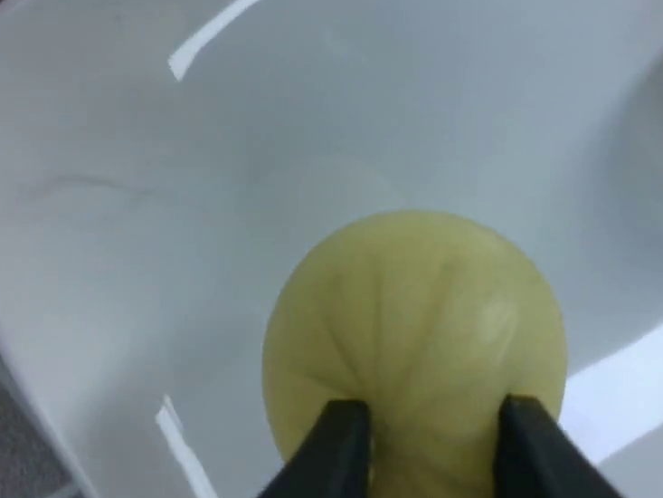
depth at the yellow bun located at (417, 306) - 10.9 centimetres
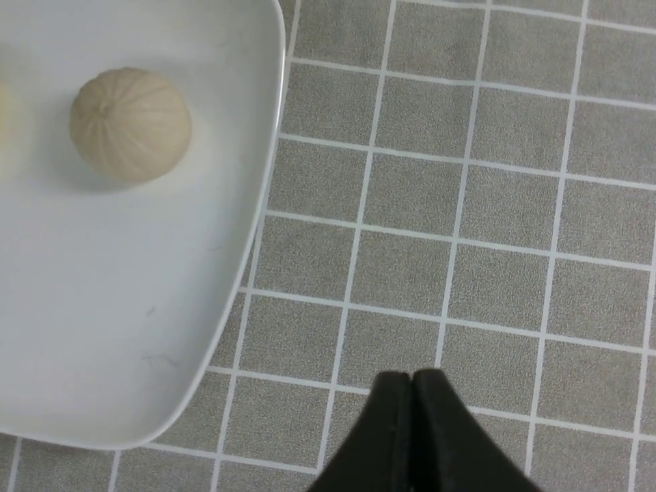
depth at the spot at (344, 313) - 30.8 centimetres
